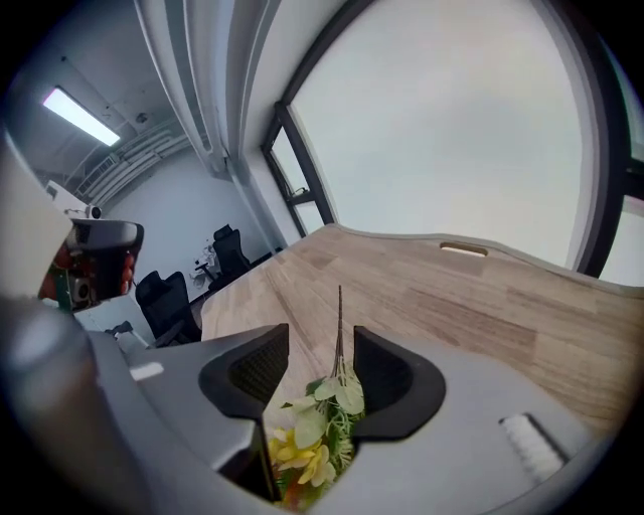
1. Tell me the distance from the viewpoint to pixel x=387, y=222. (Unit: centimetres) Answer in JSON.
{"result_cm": 95.3}
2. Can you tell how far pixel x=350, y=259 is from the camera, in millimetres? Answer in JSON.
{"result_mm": 464}
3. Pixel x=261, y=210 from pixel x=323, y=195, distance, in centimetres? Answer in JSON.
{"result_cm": 160.5}
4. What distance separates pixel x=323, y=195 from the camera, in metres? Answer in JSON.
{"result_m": 1.315}
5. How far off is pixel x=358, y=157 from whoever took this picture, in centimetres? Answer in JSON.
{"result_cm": 84.3}
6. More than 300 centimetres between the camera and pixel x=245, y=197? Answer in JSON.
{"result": false}
